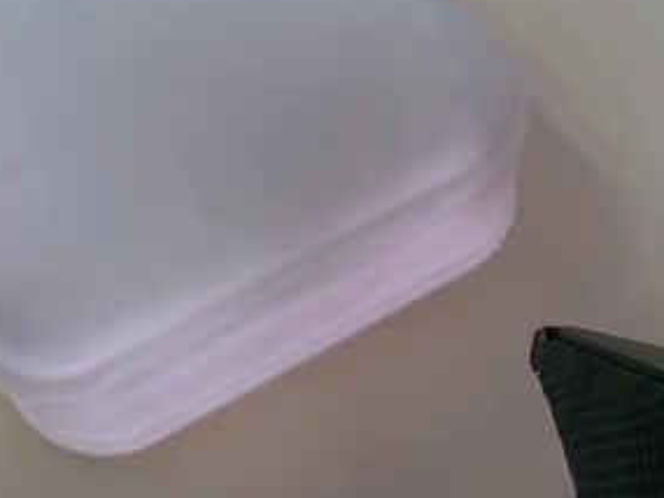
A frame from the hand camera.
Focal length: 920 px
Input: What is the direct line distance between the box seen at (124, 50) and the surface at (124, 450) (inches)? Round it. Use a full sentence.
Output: The real-world distance between the box seen at (124, 50) and the surface at (124, 450) is approximately 2in.
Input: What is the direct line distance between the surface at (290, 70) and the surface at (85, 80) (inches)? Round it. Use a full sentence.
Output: The real-world distance between the surface at (290, 70) and the surface at (85, 80) is approximately 1in.
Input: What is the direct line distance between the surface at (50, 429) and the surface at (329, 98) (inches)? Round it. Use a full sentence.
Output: The real-world distance between the surface at (50, 429) and the surface at (329, 98) is approximately 2in.
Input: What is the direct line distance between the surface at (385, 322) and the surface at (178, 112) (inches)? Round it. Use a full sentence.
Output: The real-world distance between the surface at (385, 322) and the surface at (178, 112) is approximately 2in.
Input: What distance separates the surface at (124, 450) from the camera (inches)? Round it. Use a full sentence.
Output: From the lens, the surface at (124, 450) is about 5in away.
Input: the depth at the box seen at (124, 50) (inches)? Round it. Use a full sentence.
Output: Relative to the camera, the box seen at (124, 50) sits at a depth of 5in.
